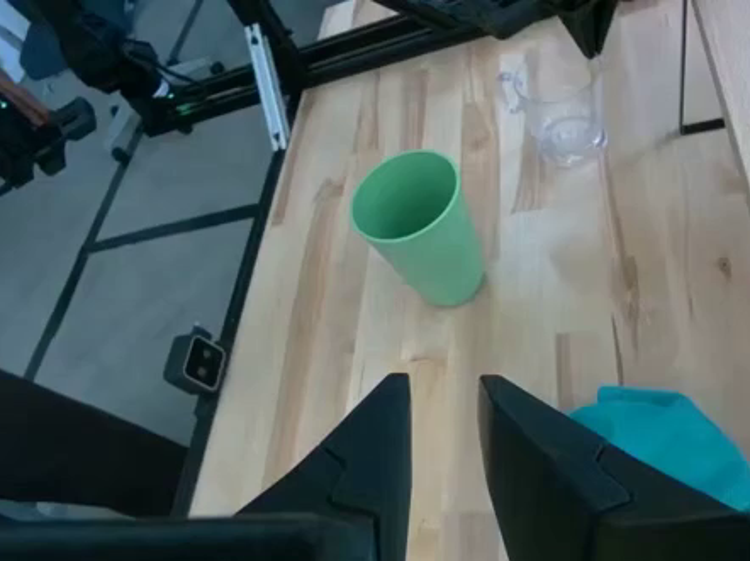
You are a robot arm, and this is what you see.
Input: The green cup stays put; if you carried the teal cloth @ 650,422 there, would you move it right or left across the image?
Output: left
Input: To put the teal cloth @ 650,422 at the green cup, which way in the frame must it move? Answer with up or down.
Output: up
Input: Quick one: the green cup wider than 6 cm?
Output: yes
